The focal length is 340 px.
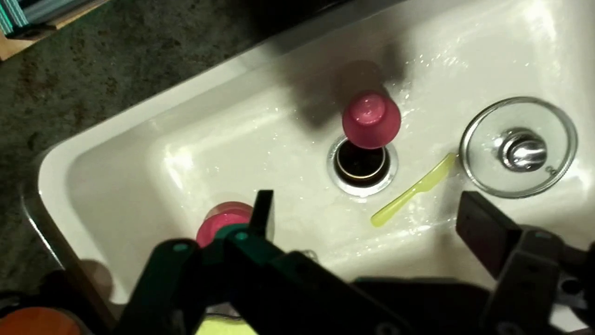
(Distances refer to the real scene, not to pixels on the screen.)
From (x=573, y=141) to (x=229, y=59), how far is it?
19.09 inches

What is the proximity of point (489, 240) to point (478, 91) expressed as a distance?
42.0cm

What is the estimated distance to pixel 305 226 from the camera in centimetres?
59.2

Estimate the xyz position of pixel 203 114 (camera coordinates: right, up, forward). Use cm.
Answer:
(-15.7, 8.9, 55.5)

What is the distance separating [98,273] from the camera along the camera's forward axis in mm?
456

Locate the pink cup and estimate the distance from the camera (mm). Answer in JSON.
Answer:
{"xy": [370, 120], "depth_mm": 432}

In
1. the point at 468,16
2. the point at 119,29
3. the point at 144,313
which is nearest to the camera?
the point at 144,313

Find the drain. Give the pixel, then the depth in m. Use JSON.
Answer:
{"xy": [362, 167], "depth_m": 0.551}

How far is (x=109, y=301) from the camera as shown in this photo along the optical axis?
46.7 cm

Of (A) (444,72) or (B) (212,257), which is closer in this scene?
(B) (212,257)

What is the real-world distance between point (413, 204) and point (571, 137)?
0.771ft

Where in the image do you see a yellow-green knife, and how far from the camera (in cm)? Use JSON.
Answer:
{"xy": [413, 190], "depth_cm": 54.6}

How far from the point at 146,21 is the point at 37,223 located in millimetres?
299

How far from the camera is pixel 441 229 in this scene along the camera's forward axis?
556mm

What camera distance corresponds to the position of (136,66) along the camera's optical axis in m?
0.32

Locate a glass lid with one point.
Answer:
(518, 146)

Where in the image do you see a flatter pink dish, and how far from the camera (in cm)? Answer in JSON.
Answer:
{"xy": [222, 223], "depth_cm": 58.3}

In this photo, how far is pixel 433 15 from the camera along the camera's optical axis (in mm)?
452

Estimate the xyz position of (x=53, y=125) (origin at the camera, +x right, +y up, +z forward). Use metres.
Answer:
(-0.258, 0.045, 0.357)

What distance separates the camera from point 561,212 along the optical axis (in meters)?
0.52

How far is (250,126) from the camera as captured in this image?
0.55 m

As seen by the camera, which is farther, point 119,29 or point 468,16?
point 468,16
